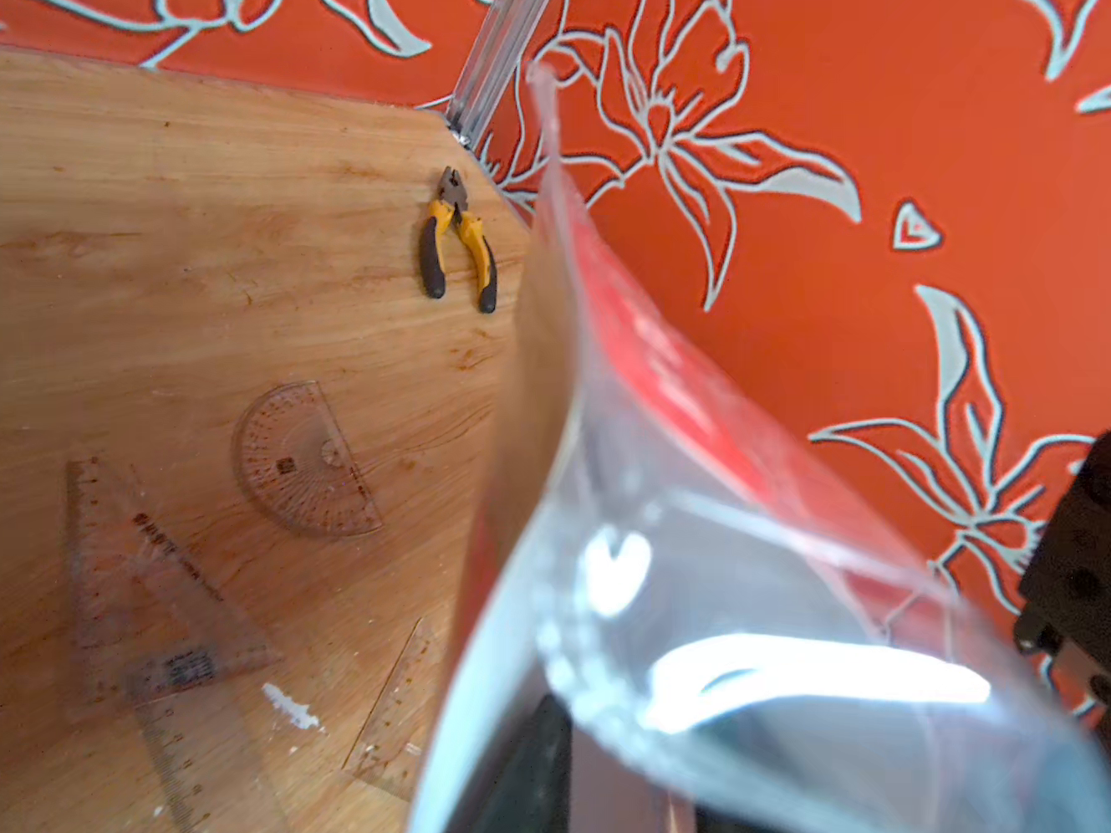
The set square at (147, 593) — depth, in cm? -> Close to 24.1 centimeters.
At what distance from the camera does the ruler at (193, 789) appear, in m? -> I'd say 0.216 meters.
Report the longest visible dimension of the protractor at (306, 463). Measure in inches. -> Around 3.4 inches, longest side.
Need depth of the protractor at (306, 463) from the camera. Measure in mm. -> Close to 313 millimeters.
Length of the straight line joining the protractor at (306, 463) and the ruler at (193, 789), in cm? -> Around 14.5 centimeters.
